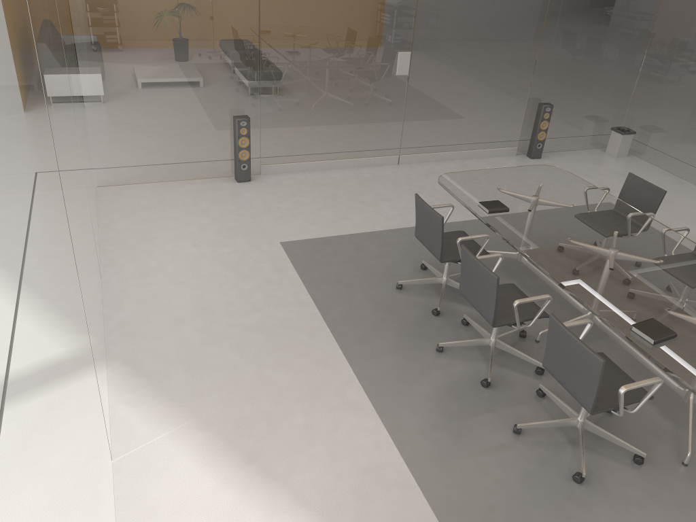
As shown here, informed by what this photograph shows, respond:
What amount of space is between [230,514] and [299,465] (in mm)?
457

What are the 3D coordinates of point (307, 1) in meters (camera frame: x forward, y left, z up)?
(6.01, 0.40, 2.59)

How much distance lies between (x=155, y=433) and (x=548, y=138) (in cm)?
648

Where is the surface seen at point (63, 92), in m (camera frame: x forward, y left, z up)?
(3.27, 1.54, 0.92)

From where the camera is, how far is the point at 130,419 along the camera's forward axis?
350 centimetres

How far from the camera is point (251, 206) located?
6.05 m

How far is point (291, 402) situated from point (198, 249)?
6.73 feet

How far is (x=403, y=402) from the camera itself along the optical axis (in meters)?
3.77

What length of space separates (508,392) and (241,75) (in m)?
4.13

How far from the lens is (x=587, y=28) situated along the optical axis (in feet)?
24.2

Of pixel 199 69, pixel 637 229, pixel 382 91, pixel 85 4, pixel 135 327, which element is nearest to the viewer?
pixel 135 327

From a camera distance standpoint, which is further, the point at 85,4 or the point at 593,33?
the point at 593,33

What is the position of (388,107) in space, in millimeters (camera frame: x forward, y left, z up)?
(6915, -464, 1766)

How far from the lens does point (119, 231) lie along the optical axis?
5.42m

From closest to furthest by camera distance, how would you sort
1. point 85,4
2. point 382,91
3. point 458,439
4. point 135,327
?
1. point 458,439
2. point 135,327
3. point 85,4
4. point 382,91

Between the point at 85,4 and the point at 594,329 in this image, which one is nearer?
the point at 594,329

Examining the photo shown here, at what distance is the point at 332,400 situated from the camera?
375 cm

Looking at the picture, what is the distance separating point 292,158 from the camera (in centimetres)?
680

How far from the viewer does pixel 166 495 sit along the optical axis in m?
3.07

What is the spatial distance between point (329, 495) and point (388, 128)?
4.83 meters

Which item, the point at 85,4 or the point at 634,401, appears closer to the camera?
the point at 634,401

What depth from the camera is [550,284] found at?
4.88 metres

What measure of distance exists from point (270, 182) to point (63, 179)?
13.4ft
